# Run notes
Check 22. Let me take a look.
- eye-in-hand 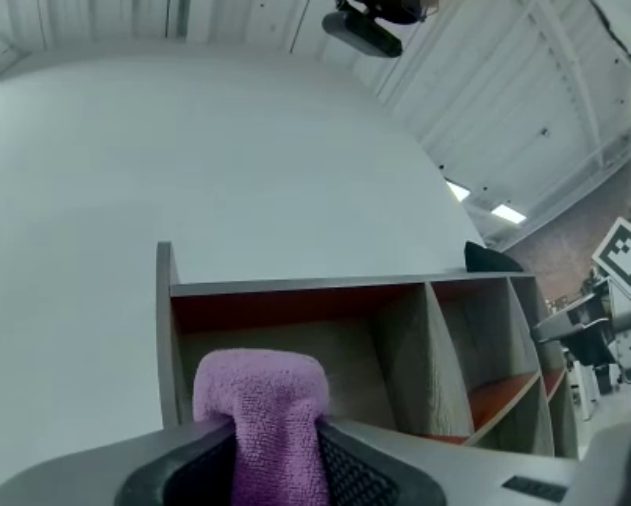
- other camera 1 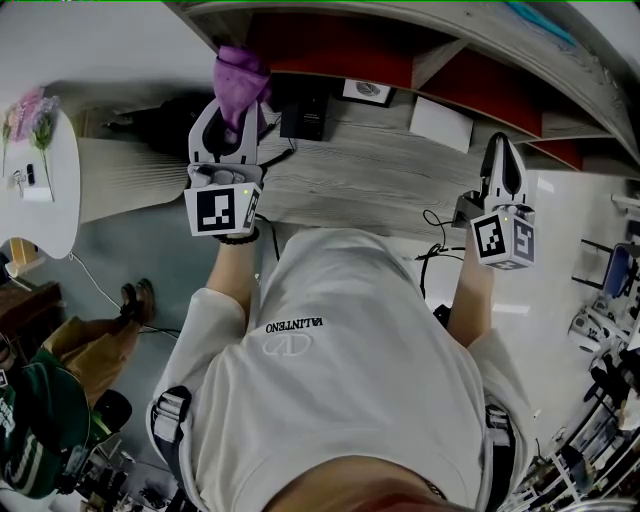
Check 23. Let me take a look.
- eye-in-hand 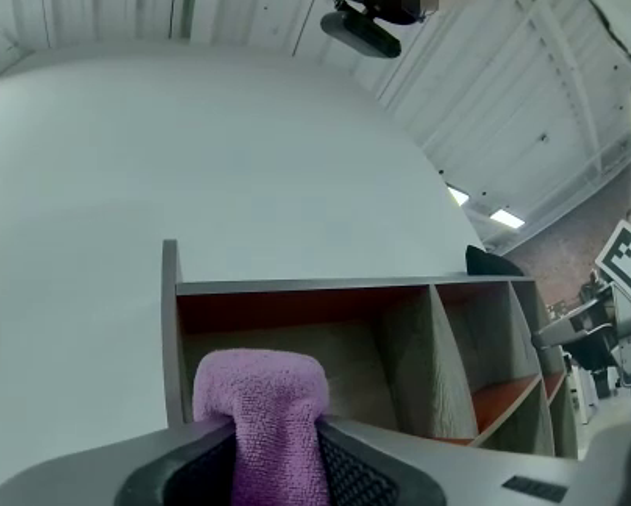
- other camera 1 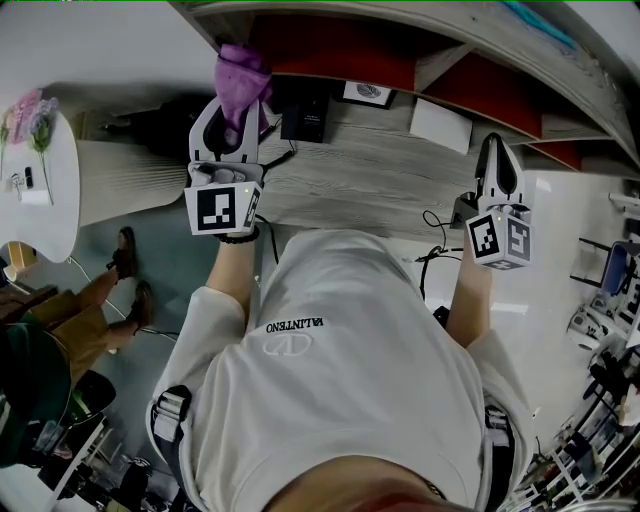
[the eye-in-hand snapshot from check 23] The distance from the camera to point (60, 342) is eighteen centimetres.
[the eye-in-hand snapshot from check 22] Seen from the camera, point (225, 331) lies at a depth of twenty-nine centimetres.
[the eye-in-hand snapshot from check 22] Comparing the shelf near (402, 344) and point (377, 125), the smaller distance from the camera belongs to the shelf near (402, 344).
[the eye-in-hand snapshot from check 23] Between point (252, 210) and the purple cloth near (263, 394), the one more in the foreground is the purple cloth near (263, 394).
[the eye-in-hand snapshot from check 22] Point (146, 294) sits twenty-eight centimetres from the camera.
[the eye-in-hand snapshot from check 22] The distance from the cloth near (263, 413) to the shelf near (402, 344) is thirty centimetres.
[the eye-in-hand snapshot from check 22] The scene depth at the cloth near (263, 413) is eight centimetres.
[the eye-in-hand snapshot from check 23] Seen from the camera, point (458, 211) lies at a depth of eighty-nine centimetres.
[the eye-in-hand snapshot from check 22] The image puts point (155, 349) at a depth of twenty-five centimetres.
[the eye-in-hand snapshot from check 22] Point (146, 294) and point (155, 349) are eight centimetres apart.
